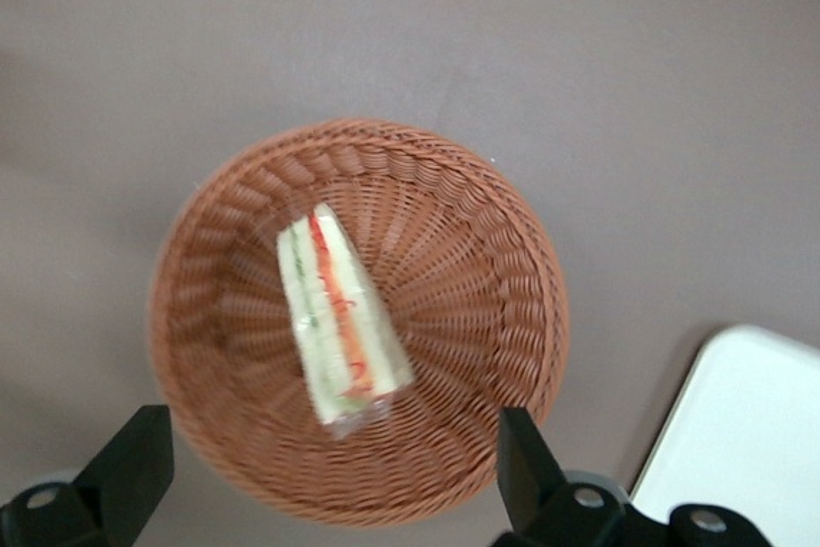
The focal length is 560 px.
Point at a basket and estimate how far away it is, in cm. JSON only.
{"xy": [457, 255], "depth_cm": 41.8}
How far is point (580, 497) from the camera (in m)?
0.10
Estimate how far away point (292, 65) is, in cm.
41.7
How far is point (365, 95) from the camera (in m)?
0.42
